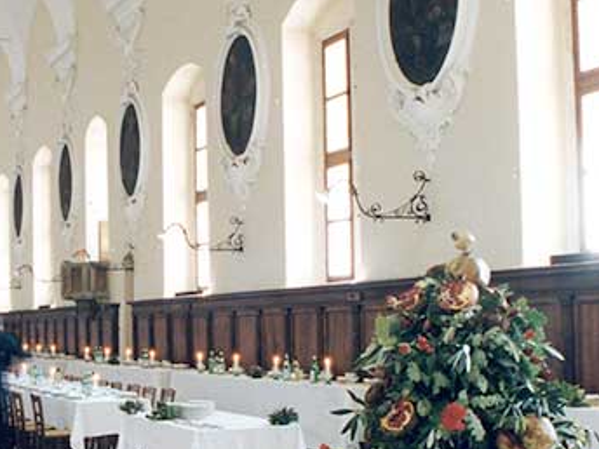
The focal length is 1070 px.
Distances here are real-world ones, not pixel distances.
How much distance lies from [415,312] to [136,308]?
49.0ft

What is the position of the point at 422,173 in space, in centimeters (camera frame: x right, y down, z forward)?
(110, -46, 1006)

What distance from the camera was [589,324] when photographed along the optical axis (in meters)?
8.11

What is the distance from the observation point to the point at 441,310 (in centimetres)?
223

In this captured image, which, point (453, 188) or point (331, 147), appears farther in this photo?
point (331, 147)

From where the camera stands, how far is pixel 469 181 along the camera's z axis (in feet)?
31.3

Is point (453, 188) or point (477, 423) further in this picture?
point (453, 188)

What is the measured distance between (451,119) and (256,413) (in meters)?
3.65

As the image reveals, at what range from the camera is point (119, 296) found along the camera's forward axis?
57.9ft

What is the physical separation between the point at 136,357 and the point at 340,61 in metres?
6.45

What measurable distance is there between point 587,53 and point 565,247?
160 cm

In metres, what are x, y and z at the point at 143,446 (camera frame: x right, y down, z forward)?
(-1.20, 1.72, 8.14)

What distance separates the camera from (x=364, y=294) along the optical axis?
10691 millimetres

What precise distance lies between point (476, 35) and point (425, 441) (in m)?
7.83

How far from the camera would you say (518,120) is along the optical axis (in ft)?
29.7

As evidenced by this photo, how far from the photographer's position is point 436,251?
32.4 ft

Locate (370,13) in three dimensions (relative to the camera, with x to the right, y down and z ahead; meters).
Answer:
(0.67, -2.07, 10.90)

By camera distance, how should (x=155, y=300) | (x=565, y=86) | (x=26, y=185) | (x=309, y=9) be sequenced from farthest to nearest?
(x=26, y=185)
(x=155, y=300)
(x=309, y=9)
(x=565, y=86)

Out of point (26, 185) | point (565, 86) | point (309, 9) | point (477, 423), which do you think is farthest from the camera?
point (26, 185)

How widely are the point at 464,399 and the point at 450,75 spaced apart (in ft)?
25.9

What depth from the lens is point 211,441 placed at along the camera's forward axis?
7243 mm

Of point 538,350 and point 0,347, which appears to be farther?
point 0,347

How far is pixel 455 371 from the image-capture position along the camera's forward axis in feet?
7.03
